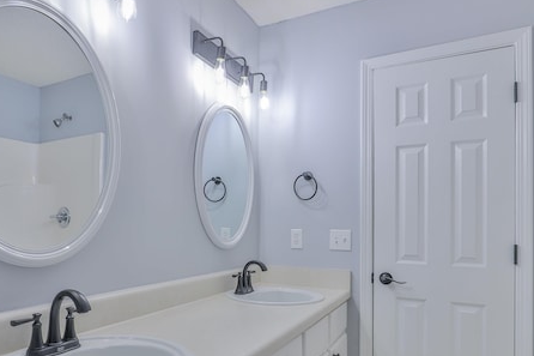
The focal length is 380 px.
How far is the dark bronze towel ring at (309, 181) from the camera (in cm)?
226.9
